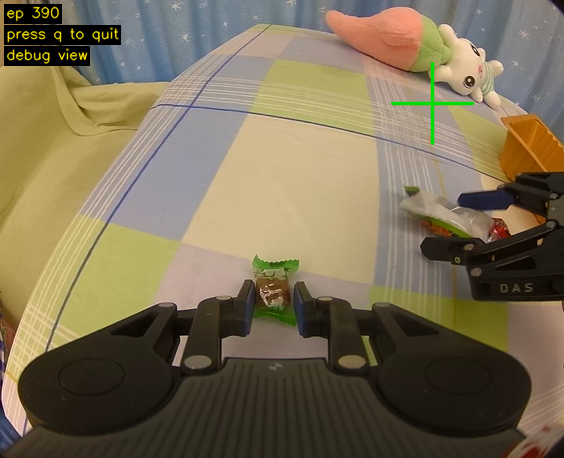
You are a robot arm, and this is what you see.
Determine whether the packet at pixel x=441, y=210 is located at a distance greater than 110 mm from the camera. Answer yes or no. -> Yes.
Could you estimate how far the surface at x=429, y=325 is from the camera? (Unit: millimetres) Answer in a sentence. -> That's 72 mm.
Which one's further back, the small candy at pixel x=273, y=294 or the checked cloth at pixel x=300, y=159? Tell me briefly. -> The checked cloth, by depth.
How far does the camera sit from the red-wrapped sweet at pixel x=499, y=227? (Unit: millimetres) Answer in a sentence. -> It's roughly 194 mm from the lens.
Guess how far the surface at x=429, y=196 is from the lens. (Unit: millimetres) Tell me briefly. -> Maybe 198 mm.
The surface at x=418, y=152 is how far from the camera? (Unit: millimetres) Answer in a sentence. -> It's about 265 mm away.
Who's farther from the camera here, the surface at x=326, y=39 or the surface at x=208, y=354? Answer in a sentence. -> I'd go with the surface at x=326, y=39.
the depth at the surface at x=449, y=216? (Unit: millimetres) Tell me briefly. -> Around 189 mm.
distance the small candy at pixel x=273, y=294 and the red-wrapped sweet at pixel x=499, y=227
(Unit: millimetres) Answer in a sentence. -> The distance is about 234 mm.
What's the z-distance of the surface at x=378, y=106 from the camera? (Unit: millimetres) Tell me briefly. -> Estimated at 311 mm.
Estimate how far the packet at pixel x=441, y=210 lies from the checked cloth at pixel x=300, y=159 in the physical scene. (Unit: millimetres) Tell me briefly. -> Just about 138 mm.
